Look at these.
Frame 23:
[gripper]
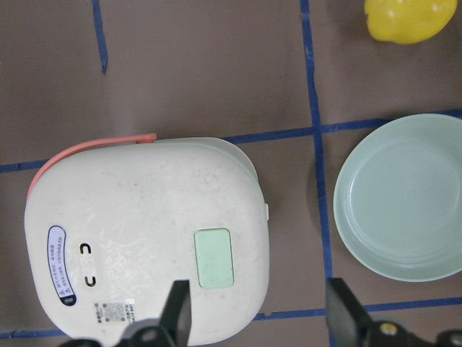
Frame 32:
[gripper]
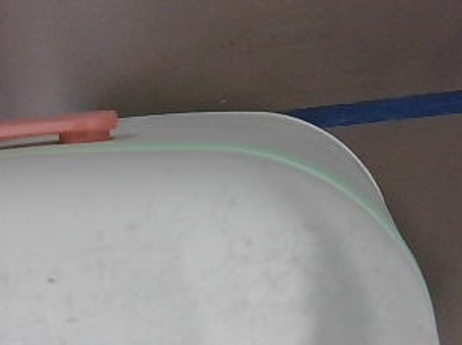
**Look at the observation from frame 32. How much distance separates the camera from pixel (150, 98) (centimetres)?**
34.3cm

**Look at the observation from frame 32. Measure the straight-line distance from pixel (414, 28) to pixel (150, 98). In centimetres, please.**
12.4cm

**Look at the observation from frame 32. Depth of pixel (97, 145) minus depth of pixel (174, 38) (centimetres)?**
-14.9cm

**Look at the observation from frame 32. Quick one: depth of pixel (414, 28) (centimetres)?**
32.1cm

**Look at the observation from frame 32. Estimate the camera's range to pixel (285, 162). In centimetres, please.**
17.6cm

